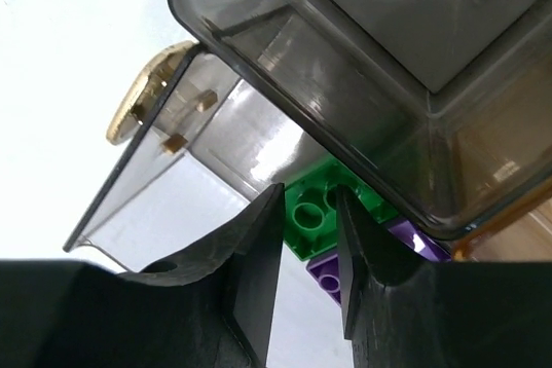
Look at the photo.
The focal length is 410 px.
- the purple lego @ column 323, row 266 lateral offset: Right by 0.5 centimeters
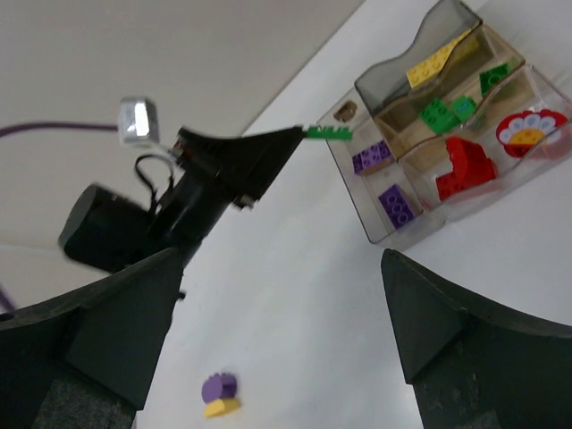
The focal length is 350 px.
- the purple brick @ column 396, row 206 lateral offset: Right by 13.7 centimeters
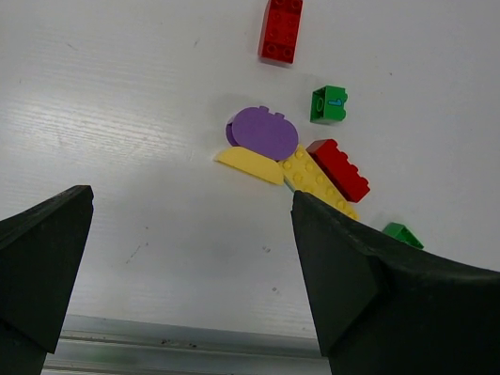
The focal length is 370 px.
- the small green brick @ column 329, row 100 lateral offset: Right by 12.0 centimeters
